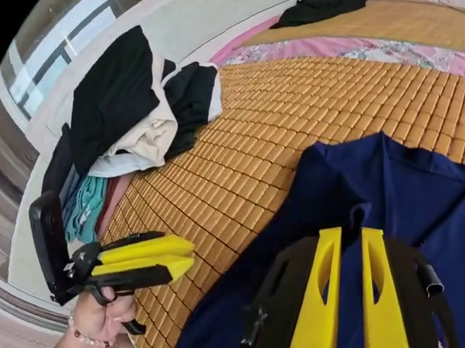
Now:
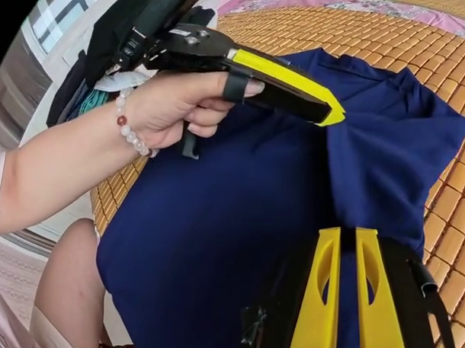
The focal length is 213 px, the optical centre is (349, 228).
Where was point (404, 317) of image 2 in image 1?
on the gripper
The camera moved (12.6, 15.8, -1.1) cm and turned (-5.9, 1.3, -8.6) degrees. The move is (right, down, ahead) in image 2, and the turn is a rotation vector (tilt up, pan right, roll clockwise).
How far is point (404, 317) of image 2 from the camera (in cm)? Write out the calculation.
Same point in image 1: it moves with the camera, so can't triangulate
Depth by eye: about 6.9 cm
